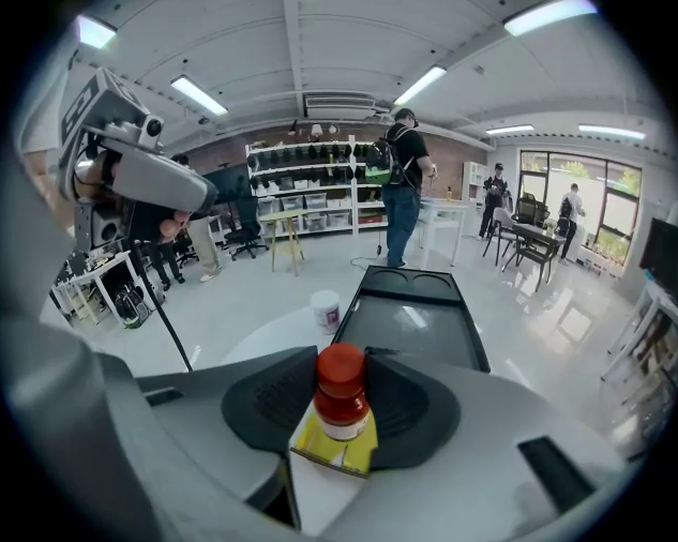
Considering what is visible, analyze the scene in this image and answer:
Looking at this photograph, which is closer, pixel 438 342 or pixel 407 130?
pixel 438 342

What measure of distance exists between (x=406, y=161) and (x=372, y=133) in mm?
2795

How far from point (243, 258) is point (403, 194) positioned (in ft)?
9.022

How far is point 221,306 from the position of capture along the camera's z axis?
1572 mm

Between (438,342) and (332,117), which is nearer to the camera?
(438,342)

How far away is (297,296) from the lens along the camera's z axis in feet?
5.524

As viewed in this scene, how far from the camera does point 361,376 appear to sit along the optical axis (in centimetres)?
9.0

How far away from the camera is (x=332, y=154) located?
2.739 meters

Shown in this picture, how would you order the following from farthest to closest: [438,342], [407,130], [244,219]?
[244,219], [407,130], [438,342]

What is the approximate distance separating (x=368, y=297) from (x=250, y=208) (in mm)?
3024

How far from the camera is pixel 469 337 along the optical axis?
0.197 m

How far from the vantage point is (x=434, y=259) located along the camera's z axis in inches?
83.97

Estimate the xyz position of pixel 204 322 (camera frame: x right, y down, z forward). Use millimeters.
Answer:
(-1397, 547, 1357)

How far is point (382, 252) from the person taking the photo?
250.8cm

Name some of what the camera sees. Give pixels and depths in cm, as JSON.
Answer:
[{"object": "small bottle", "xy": [342, 400], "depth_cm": 8.9}]

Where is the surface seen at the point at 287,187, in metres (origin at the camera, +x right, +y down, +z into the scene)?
(-1.014, -1.627, 2.882)

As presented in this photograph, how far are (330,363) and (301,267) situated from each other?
2212mm

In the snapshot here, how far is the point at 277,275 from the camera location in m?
2.082
